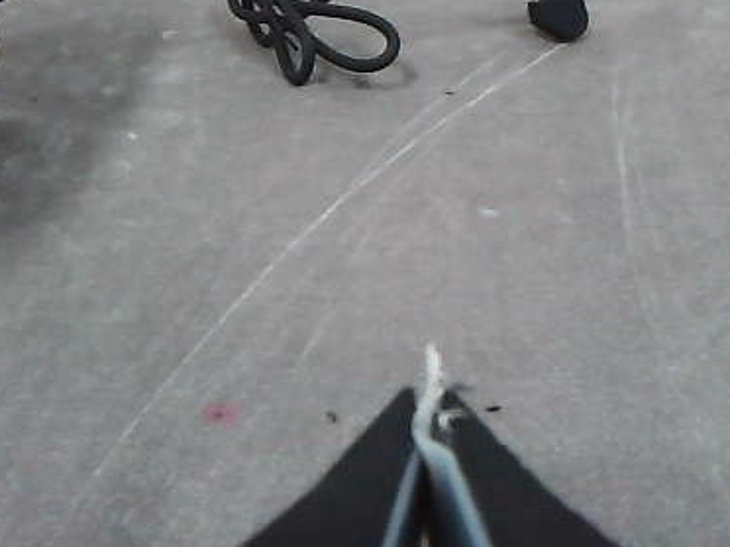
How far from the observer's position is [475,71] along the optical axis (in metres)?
0.50

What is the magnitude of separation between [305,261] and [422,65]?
0.663ft

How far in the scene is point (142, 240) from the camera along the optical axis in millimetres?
372

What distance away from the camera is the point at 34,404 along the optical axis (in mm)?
297

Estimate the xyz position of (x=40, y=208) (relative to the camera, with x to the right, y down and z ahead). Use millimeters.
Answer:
(-139, -28, 393)

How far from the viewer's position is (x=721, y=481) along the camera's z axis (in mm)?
259

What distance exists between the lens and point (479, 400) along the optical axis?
29.1 centimetres

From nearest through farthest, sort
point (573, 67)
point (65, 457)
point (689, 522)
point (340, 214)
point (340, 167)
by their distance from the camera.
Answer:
point (689, 522) < point (65, 457) < point (340, 214) < point (340, 167) < point (573, 67)

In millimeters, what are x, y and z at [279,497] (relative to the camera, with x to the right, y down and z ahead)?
(-25, 65, 263)

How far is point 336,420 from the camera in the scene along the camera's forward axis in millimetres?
287

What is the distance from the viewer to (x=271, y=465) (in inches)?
10.75

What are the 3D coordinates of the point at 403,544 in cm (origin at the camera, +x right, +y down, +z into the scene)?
(0.4, 3.0, 9.9)

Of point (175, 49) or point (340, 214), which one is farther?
point (175, 49)

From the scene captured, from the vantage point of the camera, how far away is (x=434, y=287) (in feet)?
1.12

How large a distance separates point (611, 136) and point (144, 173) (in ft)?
0.74

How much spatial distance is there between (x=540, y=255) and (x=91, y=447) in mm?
182

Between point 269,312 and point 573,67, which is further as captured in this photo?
point 573,67

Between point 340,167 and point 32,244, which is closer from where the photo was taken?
point 32,244

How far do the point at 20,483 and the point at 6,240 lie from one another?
0.14 metres

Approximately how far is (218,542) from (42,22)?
424 mm

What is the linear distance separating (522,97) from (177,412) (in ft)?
0.89

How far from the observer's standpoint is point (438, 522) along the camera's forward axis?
0.11 m

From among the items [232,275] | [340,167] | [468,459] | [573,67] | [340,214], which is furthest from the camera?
[573,67]
